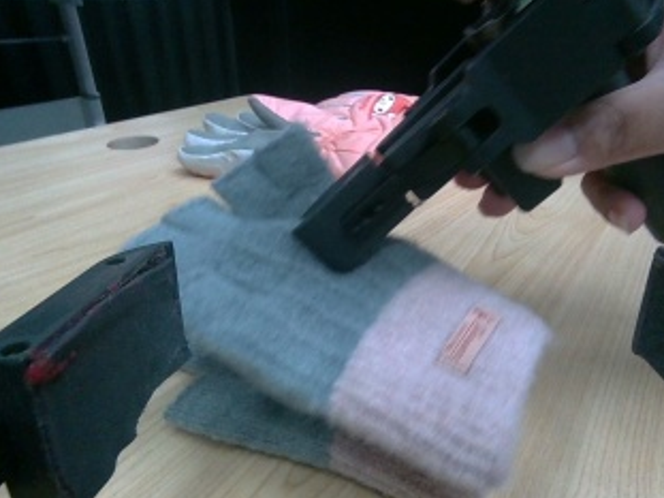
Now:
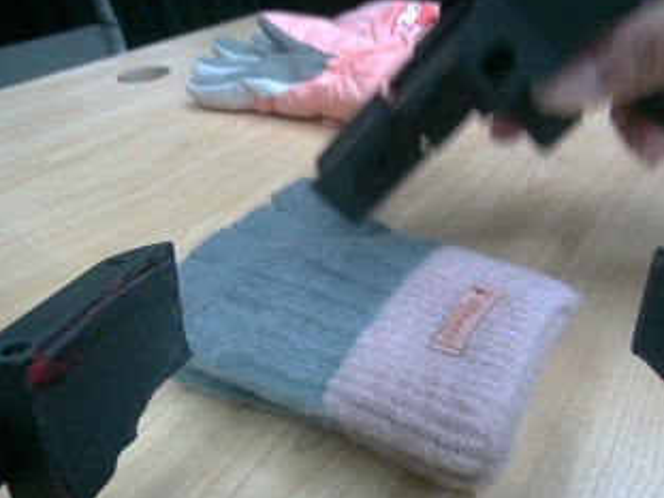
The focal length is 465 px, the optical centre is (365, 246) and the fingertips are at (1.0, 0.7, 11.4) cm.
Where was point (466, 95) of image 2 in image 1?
[453, 149]
